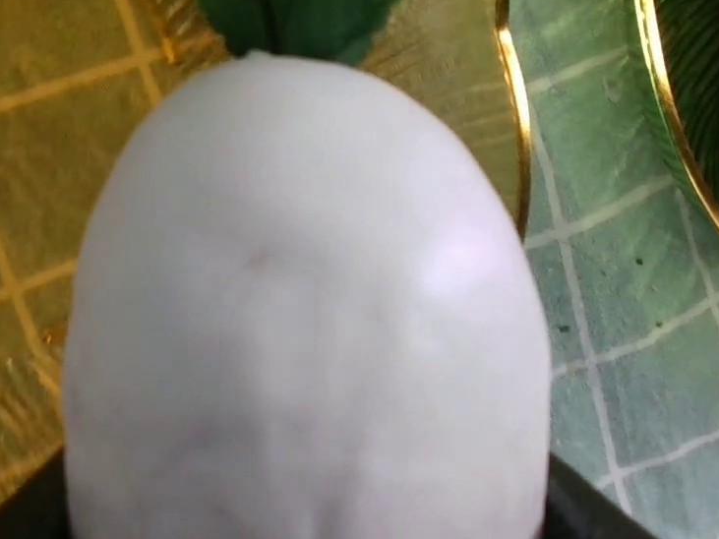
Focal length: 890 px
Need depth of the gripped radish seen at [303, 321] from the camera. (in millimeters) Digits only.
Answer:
75
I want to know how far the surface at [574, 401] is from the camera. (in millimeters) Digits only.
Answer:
272
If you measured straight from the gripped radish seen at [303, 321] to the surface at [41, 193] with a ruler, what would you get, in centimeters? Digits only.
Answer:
15.3
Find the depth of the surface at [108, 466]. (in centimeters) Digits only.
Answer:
8.3
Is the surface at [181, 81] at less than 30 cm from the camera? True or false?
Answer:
True.
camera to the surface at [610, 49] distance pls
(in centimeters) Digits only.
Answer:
26.8
